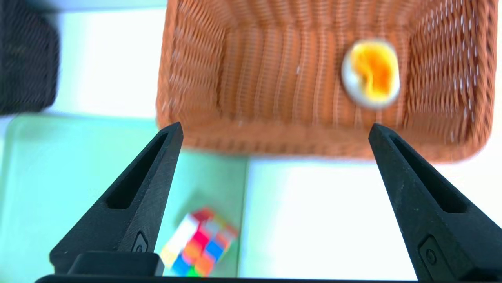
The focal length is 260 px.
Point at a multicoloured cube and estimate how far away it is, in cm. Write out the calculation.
Pixel: (198, 243)
Opposite edges: (176, 229), (218, 260)
Size in pixels = sqrt((218 - 176)**2 + (260 - 229)**2) = 52 px
Physical size ~ 5.5 cm
Distance = focal length * physical size / size in pixels = 260 * 5.5 / 52 = 27.5 cm
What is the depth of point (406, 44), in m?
0.298
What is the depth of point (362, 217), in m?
0.295
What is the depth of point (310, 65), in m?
0.314
